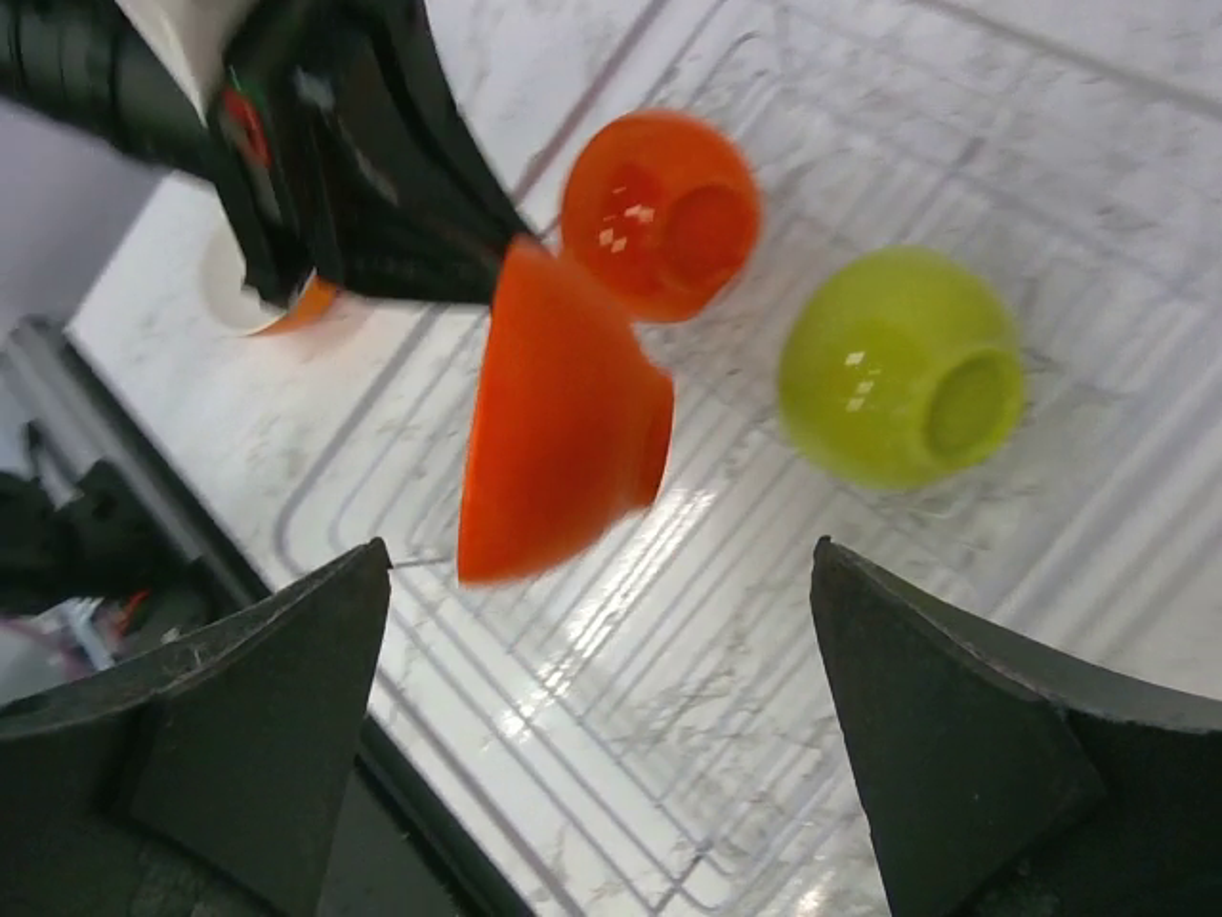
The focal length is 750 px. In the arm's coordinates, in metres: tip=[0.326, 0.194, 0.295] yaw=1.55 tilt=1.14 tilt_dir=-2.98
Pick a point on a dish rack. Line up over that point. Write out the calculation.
Dish rack: pixel (621, 717)
Spot straight below the gripper: (789, 612)
Offset right in the image ≈ -0.098 m
Offset up in the image ≈ -0.057 m
Image right, in the arm's axes = (cos(yaw), sin(yaw)) = (cos(1.55), sin(1.55)) = (0.021, 1.000)
Image up, in the arm's axes = (-sin(yaw), cos(yaw)) = (-1.000, 0.021)
Move = offset right × image right + offset up × image up = -0.098 × (0.021, 1.000) + (-0.057) × (-1.000, 0.021) = (0.055, -0.099) m
New position = tip + move = (0.326, 0.194) + (0.055, -0.099) = (0.381, 0.095) m
Length of the move = √(0.055² + (-0.099)²) = 0.113 m
Already lined up (within 0.02 m)? 0.113 ≥ 0.02, so no
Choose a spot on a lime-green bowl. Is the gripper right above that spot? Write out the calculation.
Lime-green bowl: pixel (902, 371)
Spot straight below the gripper: (789, 612)
Offset right in the image ≈ 0.065 m
Offset up in the image ≈ 0.087 m
Image right, in the arm's axes = (cos(yaw), sin(yaw)) = (cos(1.55), sin(1.55)) = (0.021, 1.000)
Image up, in the arm's axes = (-sin(yaw), cos(yaw)) = (-1.000, 0.021)
Move = offset right × image right + offset up × image up = 0.065 × (0.021, 1.000) + 0.087 × (-1.000, 0.021) = (-0.086, 0.067) m
New position = tip + move = (0.326, 0.194) + (-0.086, 0.067) = (0.240, 0.261) m
Length of the move = √((-0.086)² + 0.067²) = 0.109 m
Lined up (within 0.02 m)? 0.109 ≥ 0.02, so no
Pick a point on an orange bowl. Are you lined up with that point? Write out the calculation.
Orange bowl: pixel (569, 430)
Spot straight below the gripper: (789, 612)
Offset right in the image ≈ -0.024 m
Offset up in the image ≈ 0.042 m
Image right, in the arm's axes = (cos(yaw), sin(yaw)) = (cos(1.55), sin(1.55)) = (0.021, 1.000)
Image up, in the arm's axes = (-sin(yaw), cos(yaw)) = (-1.000, 0.021)
Move = offset right × image right + offset up × image up = -0.024 × (0.021, 1.000) + 0.042 × (-1.000, 0.021) = (-0.043, -0.023) m
New position = tip + move = (0.326, 0.194) + (-0.043, -0.023) = (0.283, 0.171) m
Length of the move = √((-0.043)² + (-0.023)²) = 0.049 m
Lined up (within 0.02 m)? 0.049 ≥ 0.02, so no
